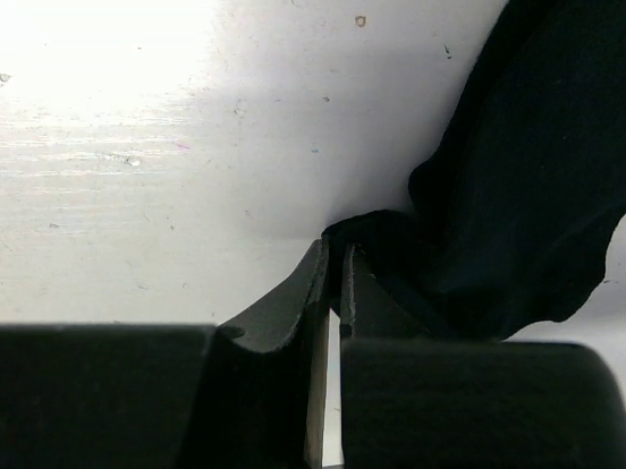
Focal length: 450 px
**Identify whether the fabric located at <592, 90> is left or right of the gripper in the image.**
Easy: right.

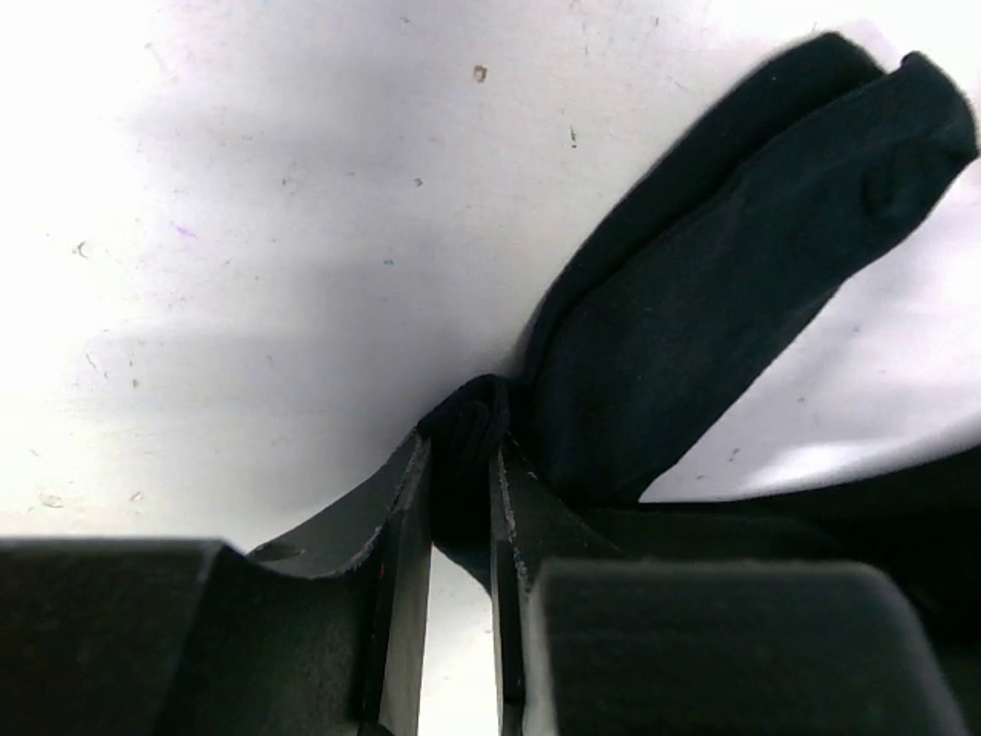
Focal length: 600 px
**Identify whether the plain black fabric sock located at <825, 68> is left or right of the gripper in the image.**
Easy: right.

